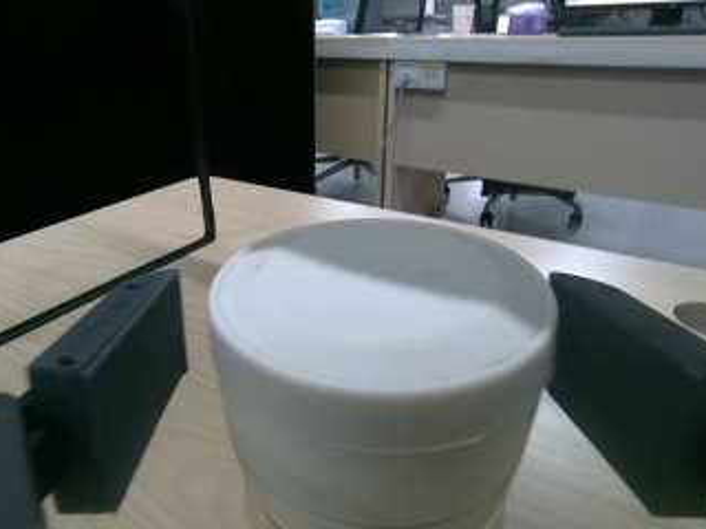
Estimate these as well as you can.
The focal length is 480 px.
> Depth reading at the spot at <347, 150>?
5.7 ft
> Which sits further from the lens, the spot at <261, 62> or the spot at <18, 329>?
the spot at <261, 62>
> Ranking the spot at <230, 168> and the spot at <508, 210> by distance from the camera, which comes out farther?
the spot at <508, 210>
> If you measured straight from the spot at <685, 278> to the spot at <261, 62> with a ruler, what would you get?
4.2 ft
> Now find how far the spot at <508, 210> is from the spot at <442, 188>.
1.2 ft
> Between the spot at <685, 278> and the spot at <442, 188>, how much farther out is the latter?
6.3 ft
